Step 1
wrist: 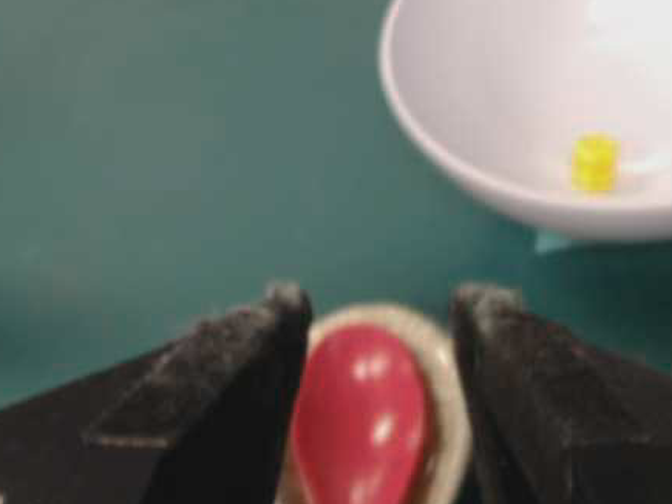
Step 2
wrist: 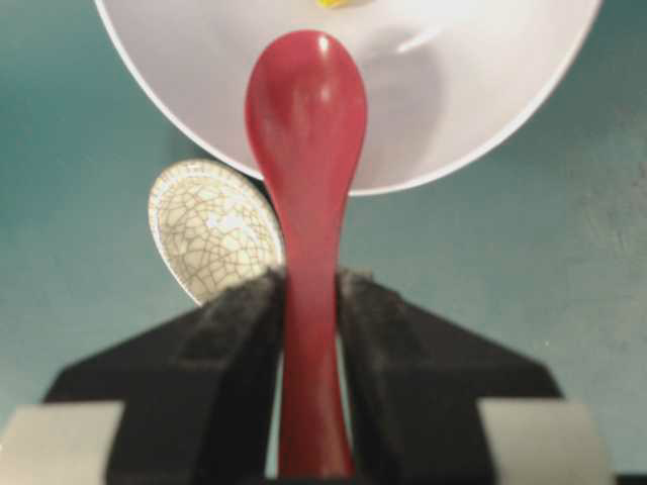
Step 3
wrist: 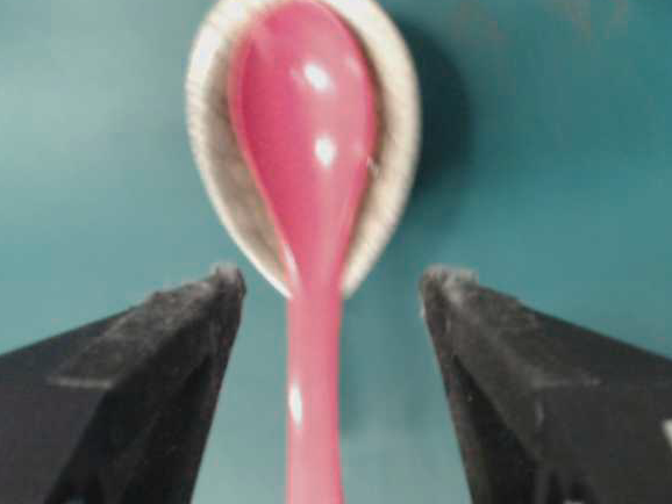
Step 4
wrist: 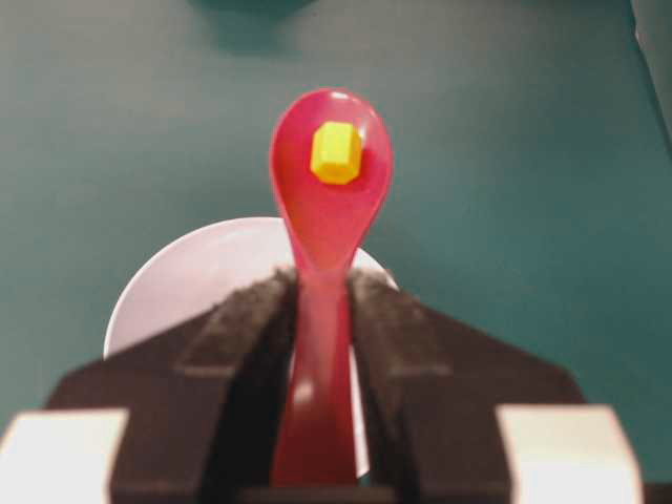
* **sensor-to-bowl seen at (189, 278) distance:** 37.4 cm
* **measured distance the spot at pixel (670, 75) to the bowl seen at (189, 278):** 45.7 cm
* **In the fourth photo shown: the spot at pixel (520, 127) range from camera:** 53.4 cm
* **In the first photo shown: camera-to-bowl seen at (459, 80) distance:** 34.8 cm
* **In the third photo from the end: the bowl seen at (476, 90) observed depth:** 19.5 cm
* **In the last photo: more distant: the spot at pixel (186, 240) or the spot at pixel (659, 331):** the spot at pixel (659, 331)
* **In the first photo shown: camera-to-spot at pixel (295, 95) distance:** 43.7 cm
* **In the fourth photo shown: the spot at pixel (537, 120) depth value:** 54.0 cm
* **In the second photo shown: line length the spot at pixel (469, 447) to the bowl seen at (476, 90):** 14.4 cm
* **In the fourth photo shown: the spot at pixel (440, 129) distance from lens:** 52.2 cm
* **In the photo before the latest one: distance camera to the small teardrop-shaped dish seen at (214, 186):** 22.1 cm
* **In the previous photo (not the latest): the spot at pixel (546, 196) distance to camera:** 23.0 cm
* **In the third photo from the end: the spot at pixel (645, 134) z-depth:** 22.6 cm
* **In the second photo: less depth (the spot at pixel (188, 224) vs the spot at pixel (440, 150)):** the spot at pixel (440, 150)
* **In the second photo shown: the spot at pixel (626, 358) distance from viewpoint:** 26.4 cm
